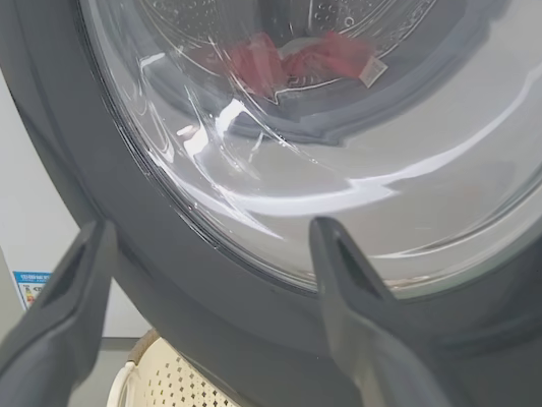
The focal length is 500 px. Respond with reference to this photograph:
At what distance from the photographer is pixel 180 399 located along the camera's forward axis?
1.647 feet

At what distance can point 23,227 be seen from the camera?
18.26 inches

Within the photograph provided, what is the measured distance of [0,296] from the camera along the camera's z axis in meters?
0.622

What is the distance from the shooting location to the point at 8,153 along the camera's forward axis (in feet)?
1.337
